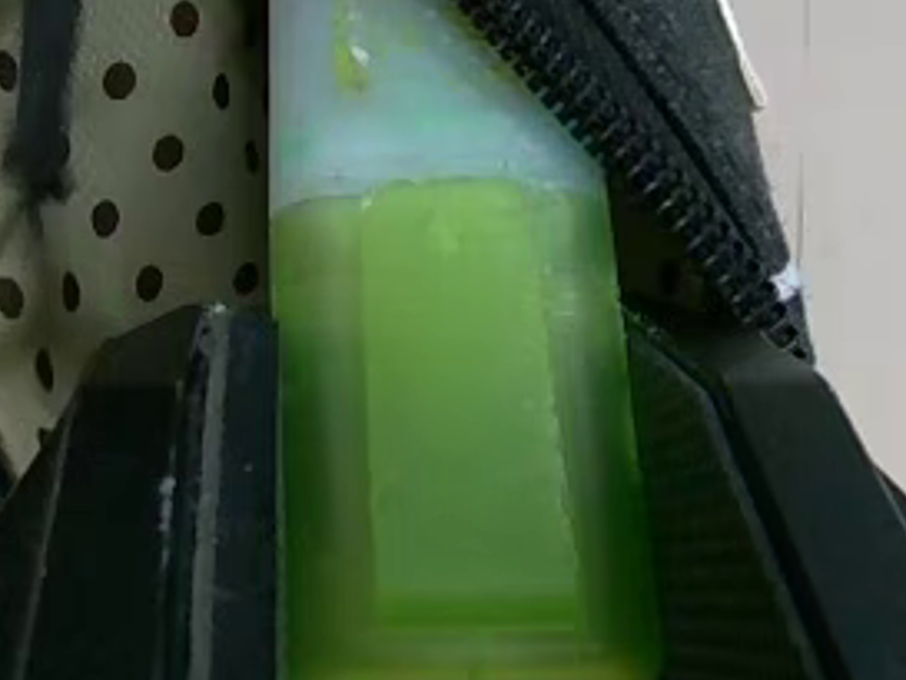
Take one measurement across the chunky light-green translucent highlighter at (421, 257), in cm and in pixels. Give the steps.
True size ≈ 2.4 cm
Edge pixels: (273, 263), (612, 250)
Size in the image = √((612 − 273)² + (263 − 250)²) = 339 px
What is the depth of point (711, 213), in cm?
9.2
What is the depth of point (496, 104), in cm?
9.5
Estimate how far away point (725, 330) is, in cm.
9.2
